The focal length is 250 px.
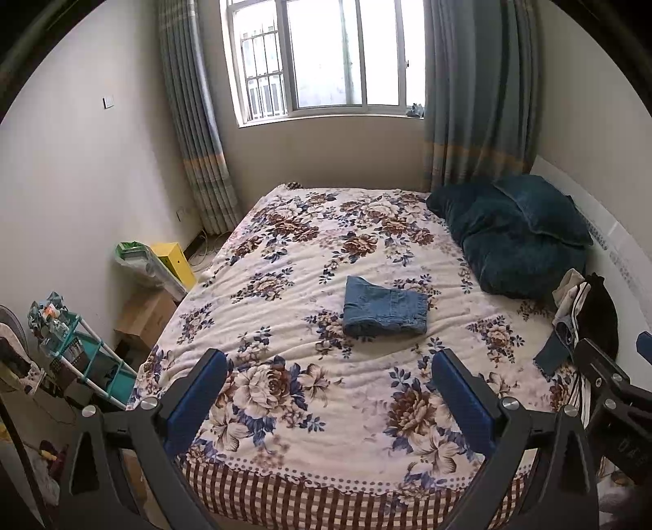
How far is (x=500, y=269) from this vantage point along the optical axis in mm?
777

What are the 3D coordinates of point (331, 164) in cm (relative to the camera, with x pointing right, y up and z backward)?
(2.8, 82.2, -170.1)

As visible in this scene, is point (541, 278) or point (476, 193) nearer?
point (541, 278)

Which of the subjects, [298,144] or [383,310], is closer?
[383,310]

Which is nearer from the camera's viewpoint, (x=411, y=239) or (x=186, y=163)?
(x=411, y=239)

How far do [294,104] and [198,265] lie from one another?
1.516m

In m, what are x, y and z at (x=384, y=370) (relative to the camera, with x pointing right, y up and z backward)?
(0.170, -0.277, -0.681)

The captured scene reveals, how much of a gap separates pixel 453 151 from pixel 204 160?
72.83 inches

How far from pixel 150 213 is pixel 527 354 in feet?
7.749

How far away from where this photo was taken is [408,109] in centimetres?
139.7

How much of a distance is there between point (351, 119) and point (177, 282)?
1.637m

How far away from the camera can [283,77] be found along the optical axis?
1365 mm

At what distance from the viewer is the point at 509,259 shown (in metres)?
0.766

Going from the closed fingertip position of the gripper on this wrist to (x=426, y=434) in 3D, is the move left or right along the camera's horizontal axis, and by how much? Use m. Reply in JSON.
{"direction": "right", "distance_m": 0.265}

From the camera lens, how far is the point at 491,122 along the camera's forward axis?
1.117 m

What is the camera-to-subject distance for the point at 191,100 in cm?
129.7

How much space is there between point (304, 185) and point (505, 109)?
162.7 cm

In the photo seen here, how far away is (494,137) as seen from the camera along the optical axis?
1.201 metres

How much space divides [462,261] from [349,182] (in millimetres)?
1090

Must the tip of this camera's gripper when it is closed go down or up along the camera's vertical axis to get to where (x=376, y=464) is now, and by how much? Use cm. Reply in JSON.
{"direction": "down", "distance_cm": 43.1}

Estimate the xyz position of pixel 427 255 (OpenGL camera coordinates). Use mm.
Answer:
(443, 92, -1037)

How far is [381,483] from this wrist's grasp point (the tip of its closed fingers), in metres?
0.572

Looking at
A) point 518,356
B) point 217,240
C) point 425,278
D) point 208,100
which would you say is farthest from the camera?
point 217,240

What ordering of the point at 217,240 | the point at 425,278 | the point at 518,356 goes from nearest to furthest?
the point at 518,356, the point at 425,278, the point at 217,240

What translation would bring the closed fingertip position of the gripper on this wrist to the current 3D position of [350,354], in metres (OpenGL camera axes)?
(0.070, -0.201, -0.602)

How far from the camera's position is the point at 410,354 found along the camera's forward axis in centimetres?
70.9

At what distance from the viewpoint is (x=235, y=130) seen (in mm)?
1608
